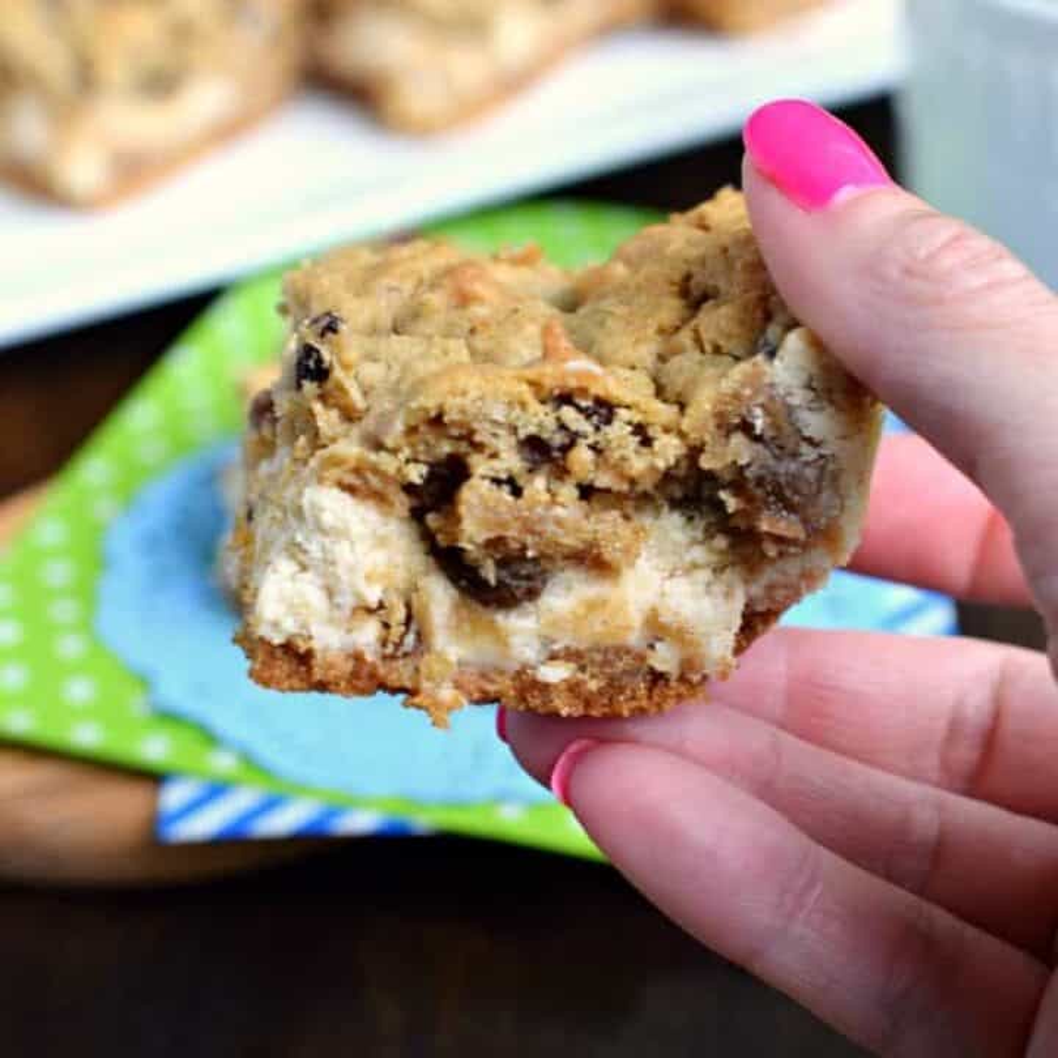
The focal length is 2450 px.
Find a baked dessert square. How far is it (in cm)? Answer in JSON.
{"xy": [544, 473], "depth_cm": 23.2}
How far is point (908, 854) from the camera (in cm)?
26.7
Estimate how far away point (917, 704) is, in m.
0.29
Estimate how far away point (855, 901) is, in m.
0.25
